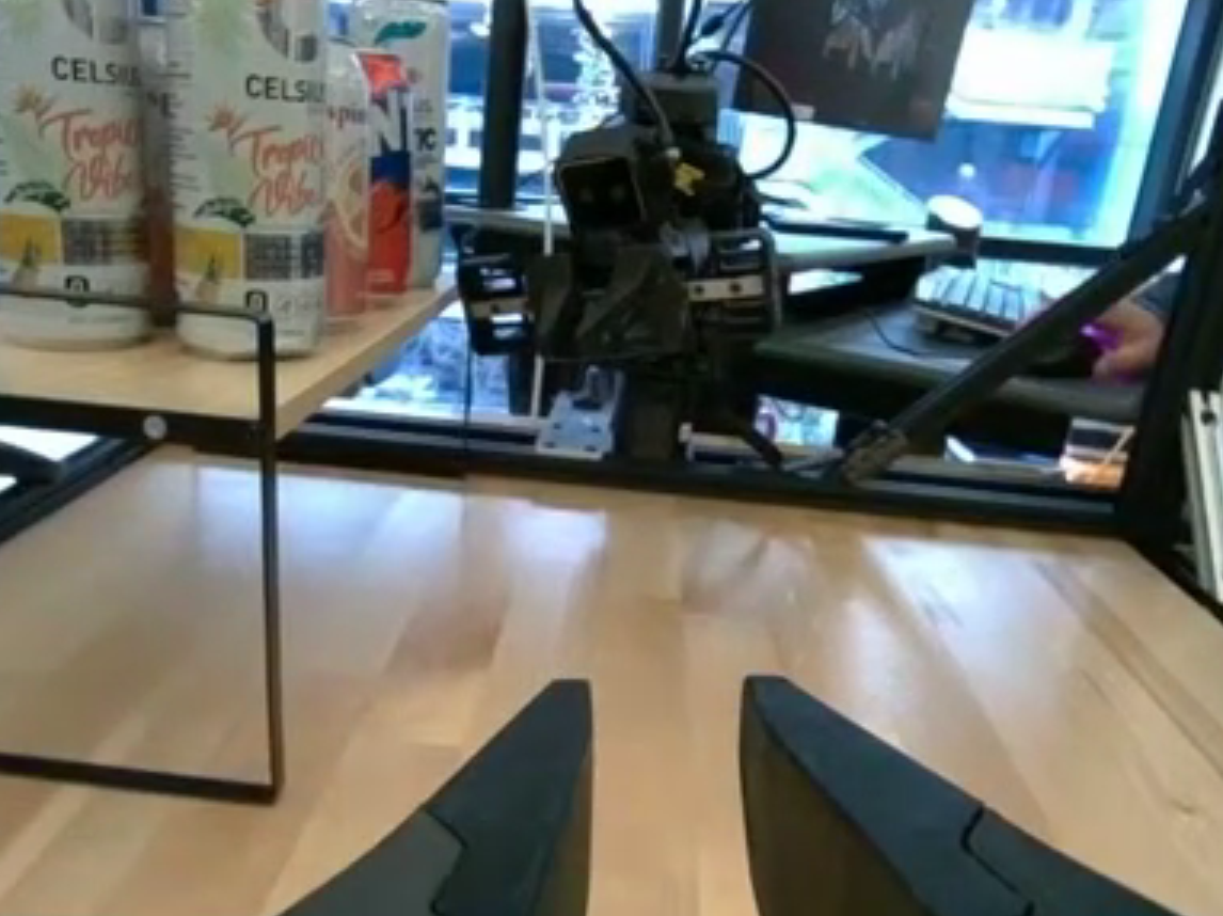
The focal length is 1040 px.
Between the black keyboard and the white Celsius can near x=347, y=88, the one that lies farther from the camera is the black keyboard.
